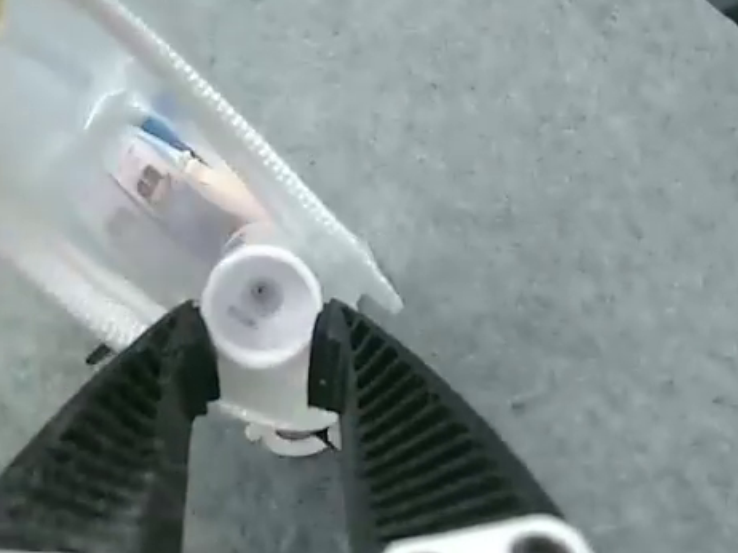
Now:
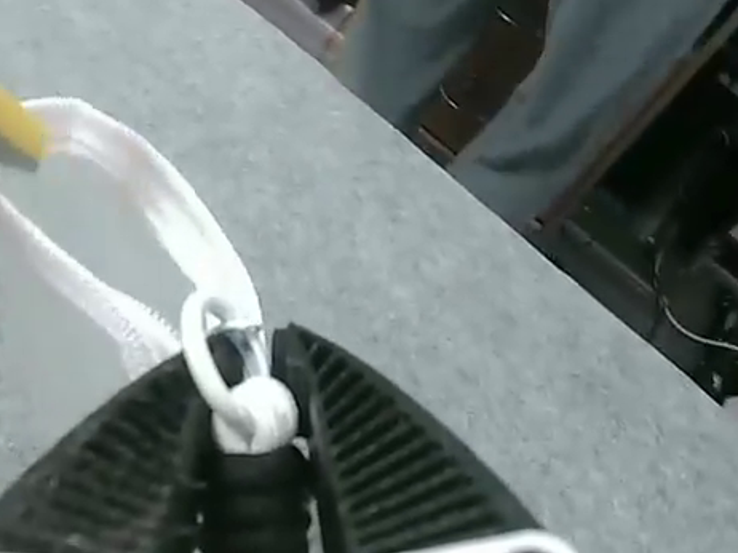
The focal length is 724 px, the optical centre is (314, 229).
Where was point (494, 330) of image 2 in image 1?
[735, 167]
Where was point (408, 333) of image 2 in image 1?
[626, 171]
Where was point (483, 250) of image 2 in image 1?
[720, 68]
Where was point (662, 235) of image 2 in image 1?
out of view
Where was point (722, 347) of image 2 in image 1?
out of view
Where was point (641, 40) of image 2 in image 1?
out of view
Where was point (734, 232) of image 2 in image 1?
out of view
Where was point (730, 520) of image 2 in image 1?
out of view
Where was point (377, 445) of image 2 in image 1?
on the gripper
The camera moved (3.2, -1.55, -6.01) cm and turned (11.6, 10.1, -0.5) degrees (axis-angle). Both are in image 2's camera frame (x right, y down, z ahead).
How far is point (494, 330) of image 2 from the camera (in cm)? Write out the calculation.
Match in image 1: (735, 167)
Lens distortion: small
Corrected for the turn = (735, 167) rotated by (-11.6, -10.1, 0.5) degrees = (579, 316)
Parallax in x = 579 − 494 = 85 px
Pixels from centre = 579 − 314 = 265 px
Depth = (focal length × move right − pixels from centre × move ahead) ÷ parallax = (724 × 3.2 − 265 × (-6.01)) ÷ 85 = (2316.8 − (-1592.65)) ÷ 85 = 3909.45 ÷ 85 = 46.0 cm
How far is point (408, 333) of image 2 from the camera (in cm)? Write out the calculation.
Match in image 1: (626, 171)
Lens distortion: small
Corrected for the turn = (626, 171) rotated by (-11.6, -10.1, 0.5) degrees = (485, 320)
Parallax in x = 485 − 408 = 77 px
Pixels from centre = 485 − 314 = 171 px
Depth = (focal length × move right − pixels from centre × move ahead) ÷ parallax = (724 × 3.2 − 171 × (-6.01)) ÷ 77 = (2316.8 − (-1027.71)) ÷ 77 = 3344.51 ÷ 77 = 43.4 cm
